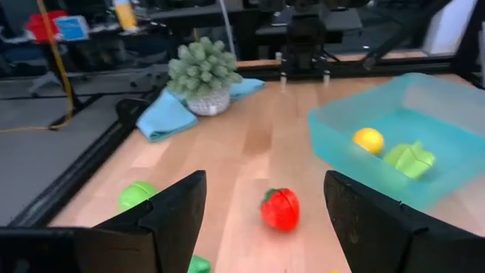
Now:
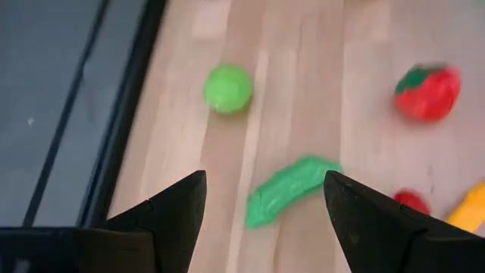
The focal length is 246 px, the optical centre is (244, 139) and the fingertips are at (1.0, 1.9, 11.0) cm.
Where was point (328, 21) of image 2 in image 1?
[229, 163]
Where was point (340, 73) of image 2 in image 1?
[230, 196]
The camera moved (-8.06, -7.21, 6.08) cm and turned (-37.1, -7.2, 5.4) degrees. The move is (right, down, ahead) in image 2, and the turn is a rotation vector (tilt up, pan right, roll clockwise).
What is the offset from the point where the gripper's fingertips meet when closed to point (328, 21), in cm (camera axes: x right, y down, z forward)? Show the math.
In image 1: (229, 163)
Lens distortion: small
Without the rotation = (229, 163) rotated by (37.1, 7.2, -5.4) degrees = (255, -12)
Shift in x = 255 − 328 = -73 px
Pixels from centre = 255 − 244 = 11 px
Depth = (focal length × move right − pixels from centre × move ahead) ÷ shift = (246 × (-8.06) − 11 × 6.08) ÷ (-73) = (-1982.76 − 66.88) ÷ (-73) = -2049.64 ÷ (-73) = 28.1 cm
Right of the camera = (x − centre x) × depth ÷ focal length = (328 − 244) × 28.1 ÷ 246 = 9.6 cm
Down from the camera = (y − centre y) × depth ÷ focal length = (21 − 139) × 28.1 ÷ 246 = -13.5 cm
From the fingertips = (right, down, depth) − fingertips = (9.6, -13.5, 28.1) − (1.0, 1.9, 11.0) = (8.6, -15.4, 17.1) cm
Is that point where the fingertips would close? no
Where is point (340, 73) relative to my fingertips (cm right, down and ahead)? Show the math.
In image 1: (230, 196)
Lens distortion: small
Without the rotation = (230, 196) rotated by (37.1, 7.2, -5.4) degrees = (260, 29)
Shift in x = 260 − 340 = -80 px
Pixels from centre = 260 − 244 = 16 px
Depth = (focal length × move right − pixels from centre × move ahead) ÷ shift = (246 × (-8.06) − 16 × 6.08) ÷ (-80) = (-1982.76 − 97.28) ÷ (-80) = -2080.04 ÷ (-80) = 26.0 cm
Right of the camera = (x − centre x) × depth ÷ focal length = (340 − 244) × 26.0 ÷ 246 = 10.1 cm
Down from the camera = (y − centre y) × depth ÷ focal length = (73 − 139) × 26.0 ÷ 246 = -7.0 cm
From the fingertips = (right, down, depth) − fingertips = (10.1, -7.0, 26.0) − (1.0, 1.9, 11.0) = (9.1, -8.9, 15.0) cm
Is that point where the fingertips would close? no
